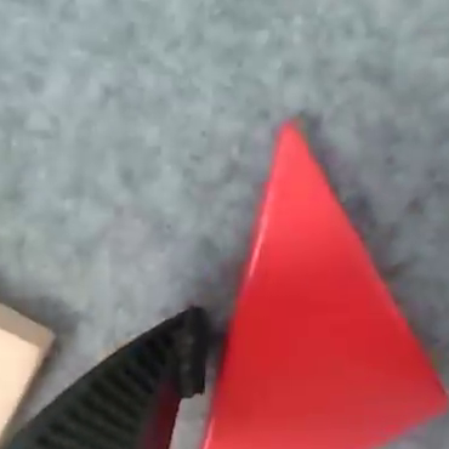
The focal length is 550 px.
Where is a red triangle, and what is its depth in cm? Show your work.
Pixel: (328, 376)
Opposite edges: (232, 326), (437, 377)
Size in the image = √((437 - 232)² + (377 - 326)²) = 211 px
True size ≈ 4.6 cm
Distance = focal length × true size / size in the image = 550 × 4.6 / 211 = 12.0 cm
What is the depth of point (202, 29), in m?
0.100
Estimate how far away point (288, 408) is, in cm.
11.6
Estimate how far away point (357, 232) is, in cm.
11.4
